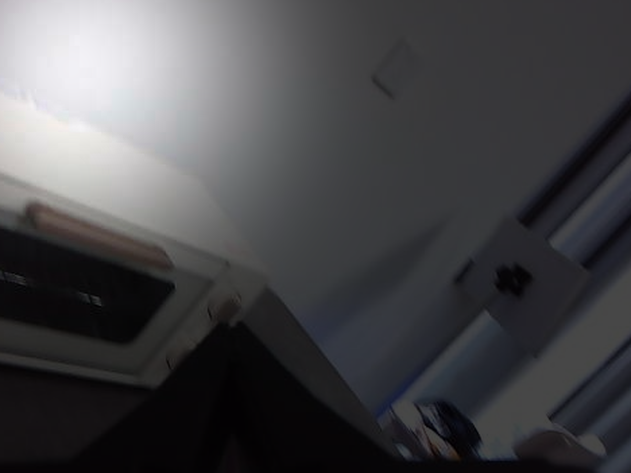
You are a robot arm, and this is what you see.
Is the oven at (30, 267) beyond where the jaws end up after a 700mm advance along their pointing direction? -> no
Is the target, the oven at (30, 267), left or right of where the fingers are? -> left
